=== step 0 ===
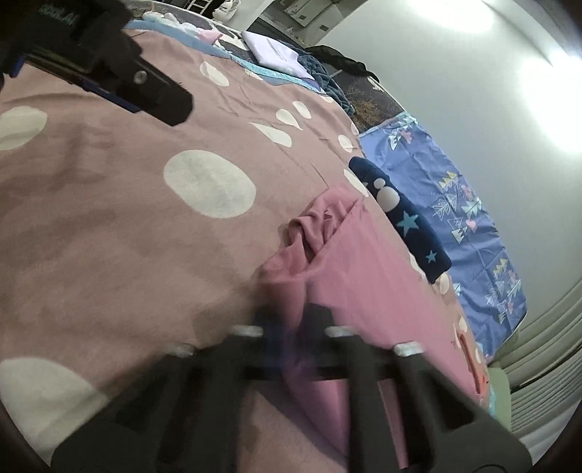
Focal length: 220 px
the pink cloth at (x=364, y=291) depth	171 mm
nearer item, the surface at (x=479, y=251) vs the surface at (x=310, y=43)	The surface at (x=479, y=251)
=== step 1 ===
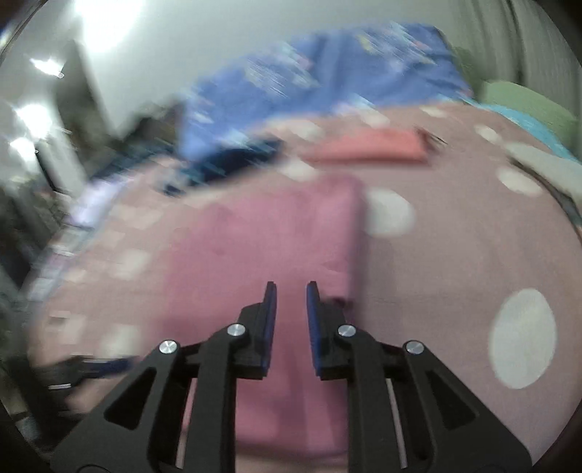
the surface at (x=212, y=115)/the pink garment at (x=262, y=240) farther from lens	The surface at (x=212, y=115)
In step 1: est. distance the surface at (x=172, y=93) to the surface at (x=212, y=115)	481 mm
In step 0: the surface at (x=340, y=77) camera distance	1104 mm
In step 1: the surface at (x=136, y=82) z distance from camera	1091 mm
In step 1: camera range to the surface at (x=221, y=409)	44 mm
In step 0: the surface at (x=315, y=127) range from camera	560 mm
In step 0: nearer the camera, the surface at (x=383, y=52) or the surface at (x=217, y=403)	The surface at (x=217, y=403)
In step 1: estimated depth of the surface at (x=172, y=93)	1122 mm
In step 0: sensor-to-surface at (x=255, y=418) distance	76 mm
